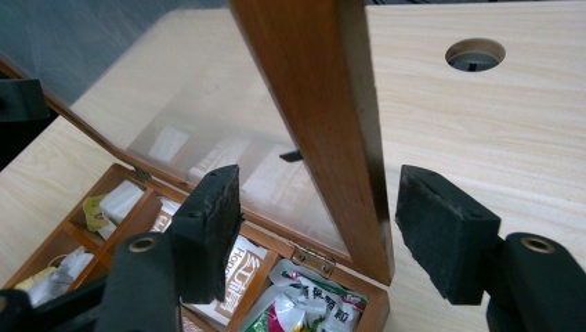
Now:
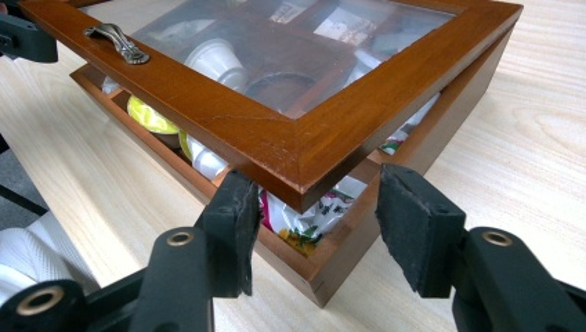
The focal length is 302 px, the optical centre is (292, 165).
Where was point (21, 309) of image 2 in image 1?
on the gripper
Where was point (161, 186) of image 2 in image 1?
out of view
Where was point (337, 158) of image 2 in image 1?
moved
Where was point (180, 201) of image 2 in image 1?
out of view
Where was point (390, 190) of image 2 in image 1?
on the gripper
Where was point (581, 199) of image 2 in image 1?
out of view
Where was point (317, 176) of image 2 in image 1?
moved
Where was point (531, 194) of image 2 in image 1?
out of view
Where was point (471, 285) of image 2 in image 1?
on the gripper
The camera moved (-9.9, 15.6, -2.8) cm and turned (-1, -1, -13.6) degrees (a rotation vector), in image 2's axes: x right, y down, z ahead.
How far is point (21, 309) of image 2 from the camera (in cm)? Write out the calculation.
Match in image 1: it moves with the camera, so can't triangulate
Estimated depth ~ 5.0 cm
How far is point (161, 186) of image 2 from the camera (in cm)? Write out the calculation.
Match in image 1: out of view, so can't triangulate
Estimated depth ~ 22.2 cm
